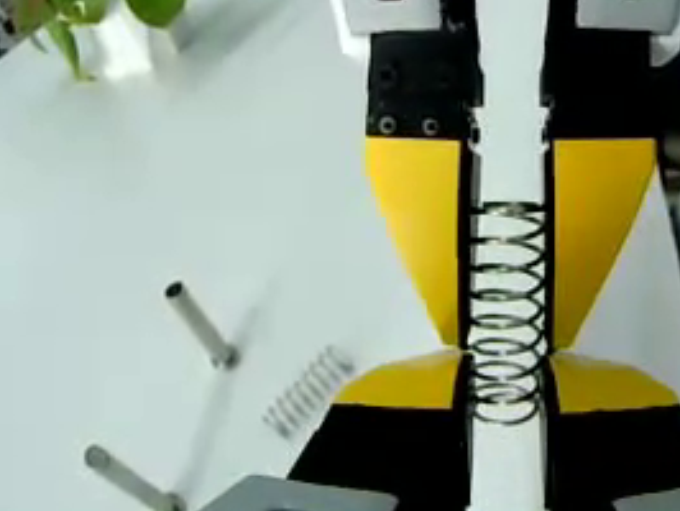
What's the camera depth reading for the spot at (x=134, y=333)?
Options: 134 cm | 84 cm | 52 cm | 33 cm
=> 33 cm
Between the spot at (x=446, y=246) and the spot at (x=650, y=364), how far is it?
Options: 8 cm | 33 cm | 68 cm | 17 cm
=> 17 cm
how far is the spot at (x=302, y=318) from the spot at (x=571, y=256) in real life
Options: 37 cm | 21 cm
=> 21 cm
Estimate depth: the spot at (x=152, y=221).
Options: 28 cm | 40 cm
=> 40 cm
